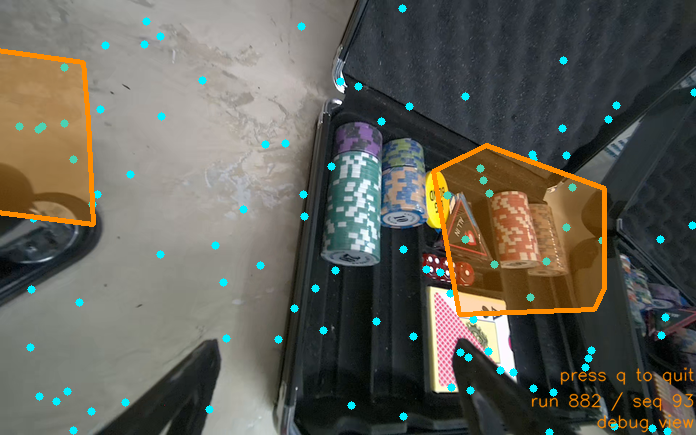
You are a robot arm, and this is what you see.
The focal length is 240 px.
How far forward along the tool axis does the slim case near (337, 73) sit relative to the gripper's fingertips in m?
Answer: About 0.152 m
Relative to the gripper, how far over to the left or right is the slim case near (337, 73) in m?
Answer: Right 0.001 m
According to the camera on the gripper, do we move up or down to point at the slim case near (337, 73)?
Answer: Up
